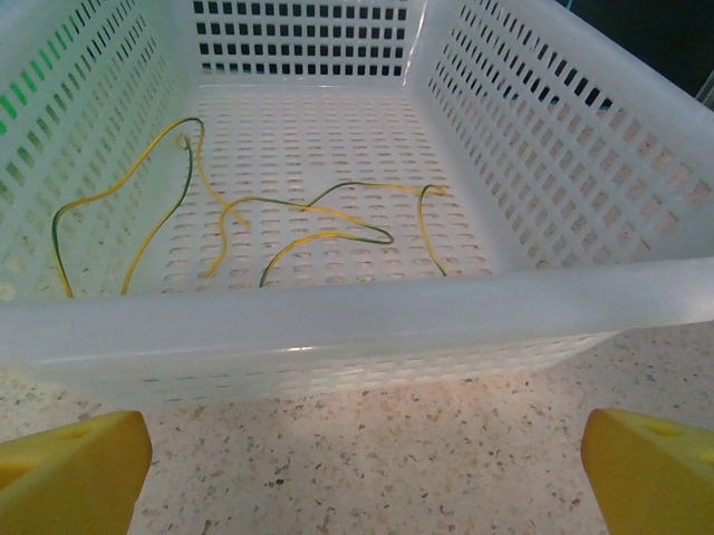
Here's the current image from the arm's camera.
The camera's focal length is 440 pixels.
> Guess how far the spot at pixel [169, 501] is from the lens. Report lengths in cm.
15.3 centimeters
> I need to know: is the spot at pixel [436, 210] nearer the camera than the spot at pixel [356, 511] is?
no
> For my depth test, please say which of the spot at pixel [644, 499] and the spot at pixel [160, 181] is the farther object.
the spot at pixel [160, 181]
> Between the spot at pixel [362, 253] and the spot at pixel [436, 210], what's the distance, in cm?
6.1 centimeters
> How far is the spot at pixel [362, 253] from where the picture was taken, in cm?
23.7 centimeters
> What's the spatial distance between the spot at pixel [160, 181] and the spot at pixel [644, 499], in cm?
26.4 centimeters
